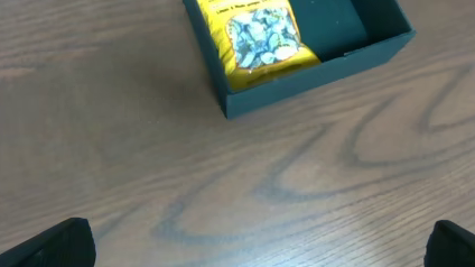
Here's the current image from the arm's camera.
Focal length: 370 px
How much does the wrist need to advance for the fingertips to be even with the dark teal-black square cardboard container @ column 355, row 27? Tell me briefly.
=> 37.6cm or so.
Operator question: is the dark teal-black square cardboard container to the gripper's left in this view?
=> No.
